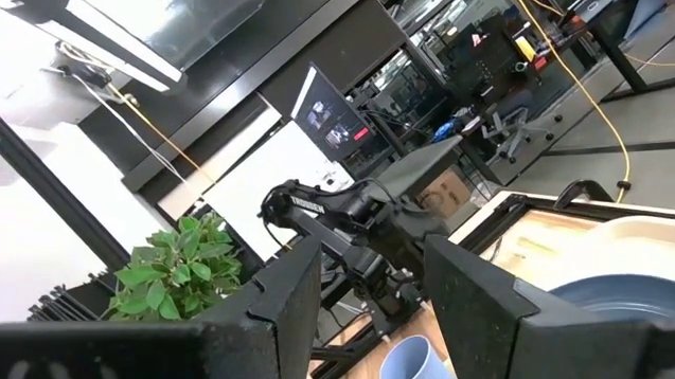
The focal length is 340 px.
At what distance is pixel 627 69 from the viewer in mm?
2639

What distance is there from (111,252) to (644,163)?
258.1 centimetres

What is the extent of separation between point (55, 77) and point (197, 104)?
45.08 inches

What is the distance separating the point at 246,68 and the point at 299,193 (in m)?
3.13

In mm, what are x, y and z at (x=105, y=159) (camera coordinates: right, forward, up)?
(-2353, 3485, 306)

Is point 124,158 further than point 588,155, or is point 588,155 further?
point 124,158

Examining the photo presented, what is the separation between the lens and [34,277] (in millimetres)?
2669

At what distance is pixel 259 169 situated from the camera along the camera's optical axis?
11.098 ft

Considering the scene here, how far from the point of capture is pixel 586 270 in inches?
19.25

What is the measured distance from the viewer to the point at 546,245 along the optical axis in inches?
23.80

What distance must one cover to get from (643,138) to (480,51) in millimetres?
1184

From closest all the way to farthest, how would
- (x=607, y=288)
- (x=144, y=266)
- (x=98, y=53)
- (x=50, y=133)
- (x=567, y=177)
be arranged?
(x=607, y=288)
(x=144, y=266)
(x=98, y=53)
(x=567, y=177)
(x=50, y=133)

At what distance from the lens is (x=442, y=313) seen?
0.295ft

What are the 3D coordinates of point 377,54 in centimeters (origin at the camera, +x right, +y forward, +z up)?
(41.9, 354.2, 139.9)

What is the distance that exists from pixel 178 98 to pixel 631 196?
3.71 m

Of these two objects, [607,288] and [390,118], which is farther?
[390,118]

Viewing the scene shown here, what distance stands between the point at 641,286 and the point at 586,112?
342.8 cm

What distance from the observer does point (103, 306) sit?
105.84 inches

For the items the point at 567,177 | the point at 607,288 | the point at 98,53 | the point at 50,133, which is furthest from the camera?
the point at 50,133

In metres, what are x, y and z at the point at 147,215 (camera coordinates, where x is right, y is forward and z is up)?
(-1.876, 3.404, -0.257)

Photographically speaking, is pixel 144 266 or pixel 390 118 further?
pixel 390 118

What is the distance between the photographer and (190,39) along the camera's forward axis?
129.00 inches

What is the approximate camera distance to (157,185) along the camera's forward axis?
136.66 inches
